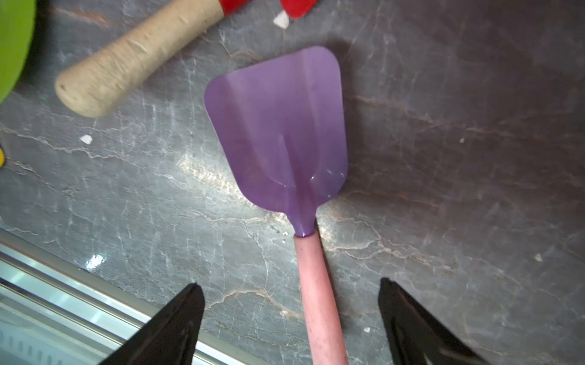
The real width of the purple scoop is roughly 71mm.
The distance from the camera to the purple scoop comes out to 125mm.
